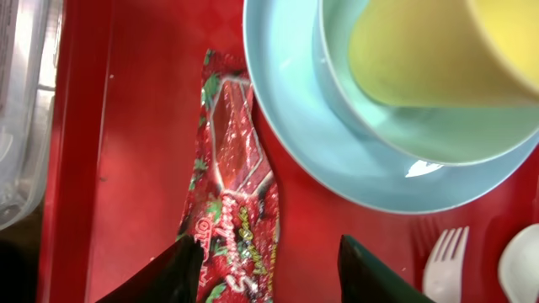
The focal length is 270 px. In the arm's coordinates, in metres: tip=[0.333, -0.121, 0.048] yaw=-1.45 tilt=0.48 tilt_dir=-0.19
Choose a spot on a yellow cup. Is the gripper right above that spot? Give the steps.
Yellow cup: at (444, 53)
Going straight down, the gripper lands at: (253, 213)
Gap right in the image ≈ 0.049 m
Gap up in the image ≈ 0.064 m
Image right, in the arm's axes = (cos(yaw), sin(yaw)) = (cos(-1.45), sin(-1.45)) = (0.121, -0.993)
Image up, in the arm's axes = (-sin(yaw), cos(yaw)) = (0.993, 0.121)
Move = gap right × image right + gap up × image up = 0.049 × (0.121, -0.993) + 0.064 × (0.993, 0.121) = (0.069, -0.041) m
New position = tip + move = (0.333, -0.121) + (0.069, -0.041) = (0.402, -0.162) m
Distance to move = √(0.069² + (-0.041)²) = 0.080 m
Lined up (within 0.02 m)? 0.080 ≥ 0.02, so no
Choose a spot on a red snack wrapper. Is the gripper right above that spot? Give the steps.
Red snack wrapper: at (231, 211)
Going straight down, the gripper lands at: (253, 213)
Gap right in the image ≈ -0.011 m
Gap up in the image ≈ 0.001 m
Image right, in the arm's axes = (cos(yaw), sin(yaw)) = (cos(-1.45), sin(-1.45)) = (0.121, -0.993)
Image up, in the arm's axes = (-sin(yaw), cos(yaw)) = (0.993, 0.121)
Move = gap right × image right + gap up × image up = -0.011 × (0.121, -0.993) + 0.001 × (0.993, 0.121) = (0.000, 0.011) m
New position = tip + move = (0.333, -0.121) + (0.000, 0.011) = (0.333, -0.110) m
Distance to move = √(0.000² + 0.011²) = 0.011 m
Lined up (within 0.02 m)? 0.011 < 0.02, so yes
